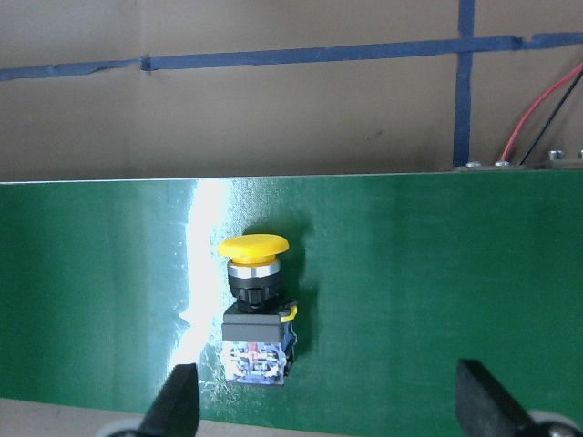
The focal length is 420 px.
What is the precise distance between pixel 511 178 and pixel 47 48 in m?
0.362

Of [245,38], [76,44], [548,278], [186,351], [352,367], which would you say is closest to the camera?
[548,278]

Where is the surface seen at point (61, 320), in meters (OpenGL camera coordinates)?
(-0.156, -0.068, -0.284)

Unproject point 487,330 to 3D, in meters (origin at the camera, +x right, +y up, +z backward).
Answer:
(0.106, -0.061, -0.230)

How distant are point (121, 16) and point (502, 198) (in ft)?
1.012

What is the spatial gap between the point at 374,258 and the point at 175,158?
0.181 meters

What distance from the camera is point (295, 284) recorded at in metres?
0.250

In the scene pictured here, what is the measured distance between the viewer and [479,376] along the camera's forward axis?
13.0 centimetres

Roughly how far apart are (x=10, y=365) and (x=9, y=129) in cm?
19.7

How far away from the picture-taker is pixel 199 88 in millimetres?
326

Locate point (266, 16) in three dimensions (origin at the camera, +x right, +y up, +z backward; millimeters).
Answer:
(-20, 149, -312)

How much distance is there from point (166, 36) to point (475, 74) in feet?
0.753

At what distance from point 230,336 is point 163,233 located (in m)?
0.079

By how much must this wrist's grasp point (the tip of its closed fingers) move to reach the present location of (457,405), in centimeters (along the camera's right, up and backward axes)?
(4.4, -0.6, 1.5)

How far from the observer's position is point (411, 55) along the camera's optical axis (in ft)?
0.963

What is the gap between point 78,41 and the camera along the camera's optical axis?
13.50 inches

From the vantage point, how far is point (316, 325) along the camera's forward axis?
249 mm

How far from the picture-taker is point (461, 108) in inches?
11.39

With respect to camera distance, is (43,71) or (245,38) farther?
(43,71)

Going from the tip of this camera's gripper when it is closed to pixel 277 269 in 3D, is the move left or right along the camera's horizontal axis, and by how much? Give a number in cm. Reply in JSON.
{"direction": "left", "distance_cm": 2.1}

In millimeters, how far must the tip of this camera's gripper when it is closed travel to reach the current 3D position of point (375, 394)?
101

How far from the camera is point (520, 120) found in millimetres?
281

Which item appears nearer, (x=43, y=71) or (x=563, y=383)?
(x=563, y=383)

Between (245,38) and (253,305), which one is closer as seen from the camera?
(253,305)

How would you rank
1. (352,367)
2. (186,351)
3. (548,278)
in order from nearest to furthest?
(548,278) → (352,367) → (186,351)

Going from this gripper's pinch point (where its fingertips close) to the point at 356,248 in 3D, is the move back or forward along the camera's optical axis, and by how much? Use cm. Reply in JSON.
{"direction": "forward", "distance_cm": 8.1}

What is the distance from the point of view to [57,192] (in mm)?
277
